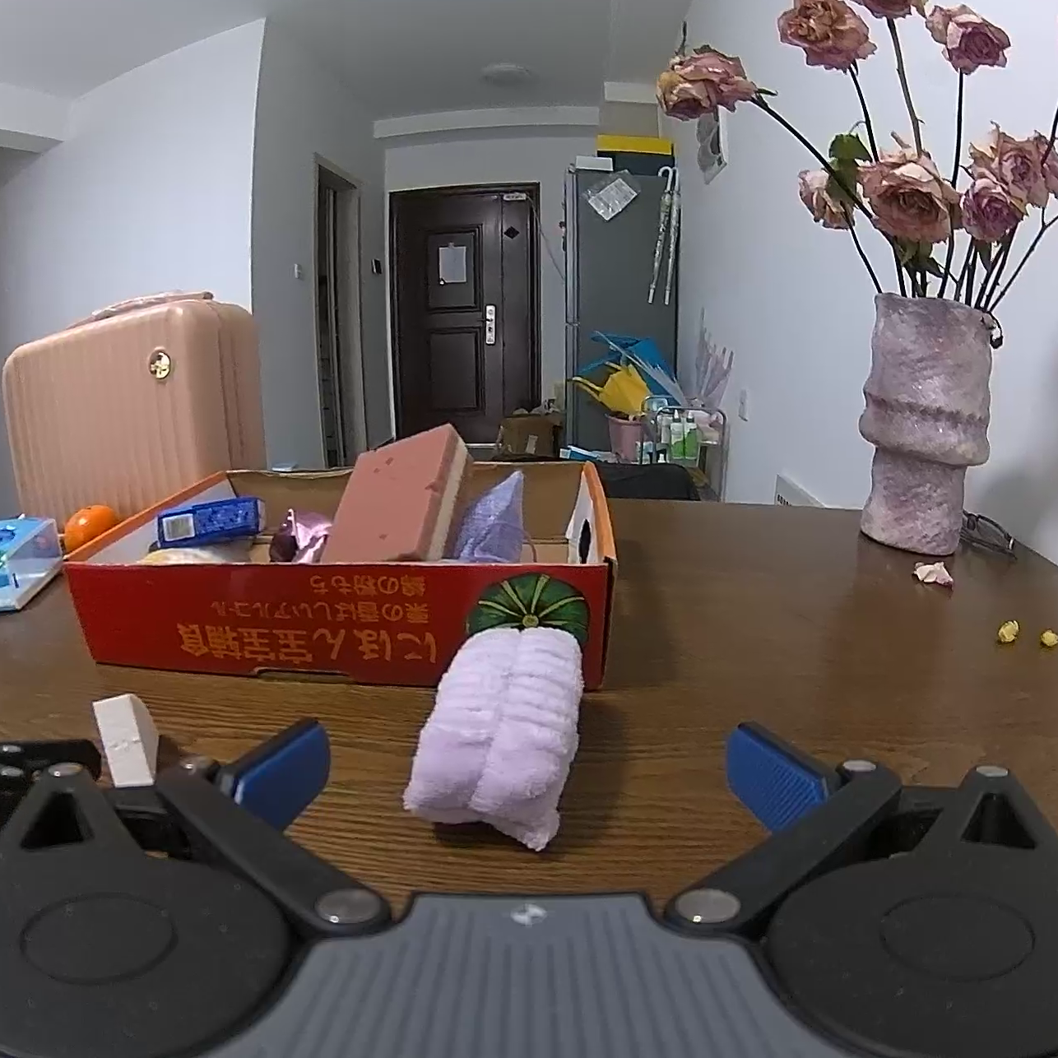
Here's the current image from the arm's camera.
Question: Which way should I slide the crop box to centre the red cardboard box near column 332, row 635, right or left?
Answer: Left.

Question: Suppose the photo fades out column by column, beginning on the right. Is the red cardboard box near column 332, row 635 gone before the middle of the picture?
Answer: No.

